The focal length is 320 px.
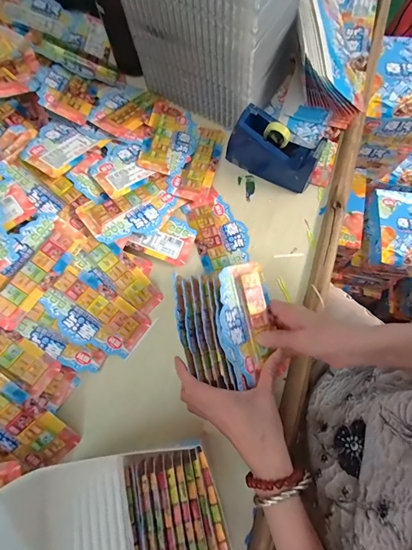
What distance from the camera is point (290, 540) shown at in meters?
0.311

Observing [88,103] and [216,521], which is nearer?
[216,521]

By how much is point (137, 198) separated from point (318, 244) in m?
0.276

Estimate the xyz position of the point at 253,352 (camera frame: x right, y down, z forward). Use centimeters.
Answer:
(6.0, 9.5, 40.4)

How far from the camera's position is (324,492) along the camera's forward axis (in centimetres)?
35.0

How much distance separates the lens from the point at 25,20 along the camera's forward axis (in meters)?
0.536

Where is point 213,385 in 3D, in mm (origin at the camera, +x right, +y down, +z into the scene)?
(8, 124, 370)

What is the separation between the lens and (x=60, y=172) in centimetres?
41.9

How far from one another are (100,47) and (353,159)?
1.625 ft

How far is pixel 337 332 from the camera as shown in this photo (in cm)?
35.9

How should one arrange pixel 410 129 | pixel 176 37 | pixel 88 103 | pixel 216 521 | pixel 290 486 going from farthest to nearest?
1. pixel 410 129
2. pixel 88 103
3. pixel 176 37
4. pixel 216 521
5. pixel 290 486

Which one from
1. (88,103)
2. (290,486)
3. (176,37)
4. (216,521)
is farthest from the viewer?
(88,103)

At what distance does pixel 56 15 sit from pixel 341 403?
2.533 ft

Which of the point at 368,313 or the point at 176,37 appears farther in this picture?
the point at 368,313

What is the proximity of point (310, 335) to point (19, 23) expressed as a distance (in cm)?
67.7

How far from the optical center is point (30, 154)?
421mm

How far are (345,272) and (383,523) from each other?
28.25 inches

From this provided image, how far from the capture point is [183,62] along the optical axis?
0.445 metres

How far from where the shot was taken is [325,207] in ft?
1.601

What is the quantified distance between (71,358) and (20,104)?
1.242 feet

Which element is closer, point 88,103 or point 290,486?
point 290,486

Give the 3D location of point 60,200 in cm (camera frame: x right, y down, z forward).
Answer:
(-19.6, -10.1, 43.7)

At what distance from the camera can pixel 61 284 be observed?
41.8 cm
